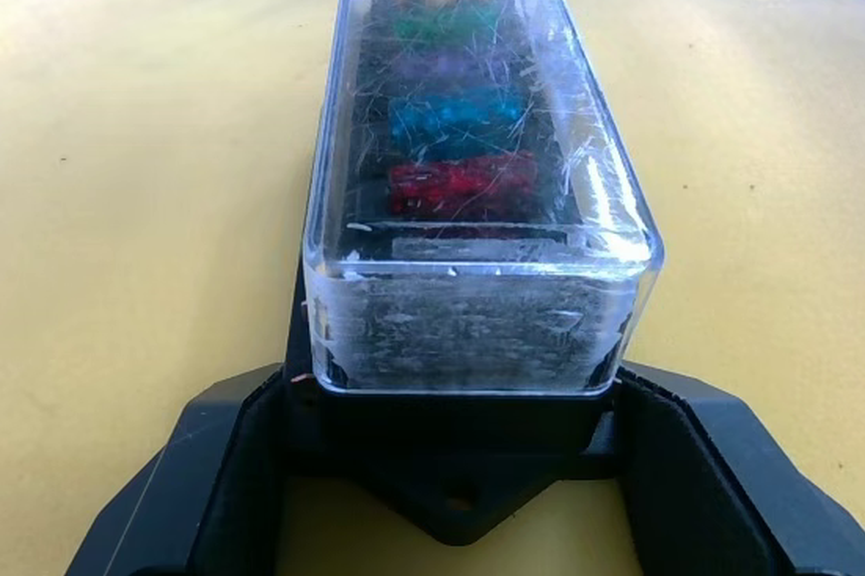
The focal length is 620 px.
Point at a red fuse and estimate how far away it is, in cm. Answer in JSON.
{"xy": [484, 189], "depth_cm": 7.5}
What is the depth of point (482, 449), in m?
0.082
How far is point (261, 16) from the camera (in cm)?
20.7
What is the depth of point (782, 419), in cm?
9.9
